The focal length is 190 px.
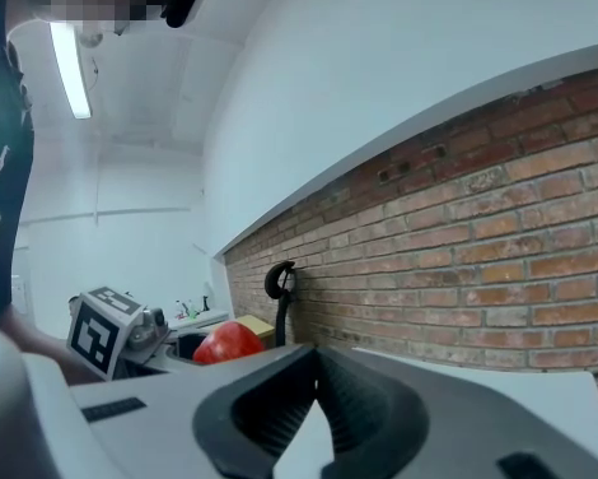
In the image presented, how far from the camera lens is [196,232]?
2292mm

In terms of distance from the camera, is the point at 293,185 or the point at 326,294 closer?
the point at 293,185

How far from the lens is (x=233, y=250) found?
77.03 inches

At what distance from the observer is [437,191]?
1.439 ft

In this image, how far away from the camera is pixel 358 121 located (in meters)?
0.480

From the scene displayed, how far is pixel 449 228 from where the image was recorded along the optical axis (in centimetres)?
41.5

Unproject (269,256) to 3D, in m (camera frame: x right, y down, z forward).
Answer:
(-0.201, 0.113, 1.283)

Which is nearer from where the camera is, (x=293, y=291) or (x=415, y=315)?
(x=415, y=315)

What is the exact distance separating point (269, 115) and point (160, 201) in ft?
6.395

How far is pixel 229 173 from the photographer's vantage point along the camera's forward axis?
1.460 metres

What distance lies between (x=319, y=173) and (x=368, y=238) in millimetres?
278

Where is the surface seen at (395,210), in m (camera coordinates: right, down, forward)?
(0.297, -0.093, 0.551)

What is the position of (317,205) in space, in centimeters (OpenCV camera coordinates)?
(8.1, -15.2, 85.2)

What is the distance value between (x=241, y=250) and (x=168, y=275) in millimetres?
1032

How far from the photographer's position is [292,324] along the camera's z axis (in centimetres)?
109.5

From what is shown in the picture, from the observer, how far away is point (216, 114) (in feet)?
6.129

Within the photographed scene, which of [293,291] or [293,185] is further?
[293,291]

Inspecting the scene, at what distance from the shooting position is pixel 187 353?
0.705 ft

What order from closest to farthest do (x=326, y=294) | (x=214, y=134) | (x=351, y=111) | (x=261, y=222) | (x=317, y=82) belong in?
(x=351, y=111) → (x=317, y=82) → (x=326, y=294) → (x=261, y=222) → (x=214, y=134)

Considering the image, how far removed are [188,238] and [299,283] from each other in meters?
1.827

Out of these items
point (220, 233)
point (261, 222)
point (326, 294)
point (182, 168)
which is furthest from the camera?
point (182, 168)

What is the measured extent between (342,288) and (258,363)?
70.8cm

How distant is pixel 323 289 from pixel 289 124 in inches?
28.97
